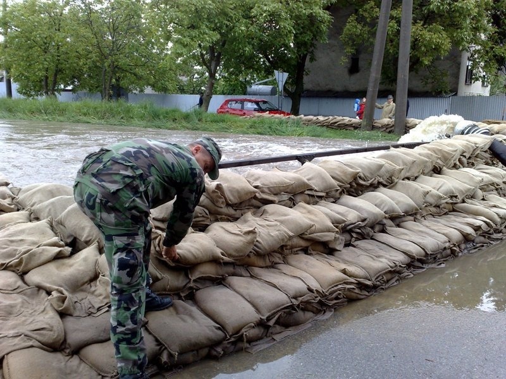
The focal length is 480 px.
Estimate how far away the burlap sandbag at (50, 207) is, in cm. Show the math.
Edges: (31, 217), (74, 199)
Real size ≈ 31.2 cm
Size in pixels = √((74 - 31)² + (217 - 199)²) = 47 px
Distance = focal length × real size / size in pixels = 480 × 31.2 / 47 = 318.6 cm
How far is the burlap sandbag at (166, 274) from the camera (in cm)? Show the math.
Edges: (150, 274), (186, 274)
Real size ≈ 22.1 cm
Size in pixels = 186 - 150 = 36 px
Distance = focal length × real size / size in pixels = 480 × 22.1 / 36 = 294.7 cm
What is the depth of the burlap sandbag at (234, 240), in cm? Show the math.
Edges: (204, 233), (257, 233)
Real size ≈ 35.7 cm
Size in pixels = 257 - 204 = 53 px
Distance = focal length × real size / size in pixels = 480 × 35.7 / 53 = 323.3 cm
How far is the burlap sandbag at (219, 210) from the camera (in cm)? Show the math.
Edges: (200, 198), (240, 217)
Real size ≈ 33.3 cm
Size in pixels = √((240 - 200)² + (217 - 198)²) = 44 px
Distance = focal length × real size / size in pixels = 480 × 33.3 / 44 = 363.3 cm
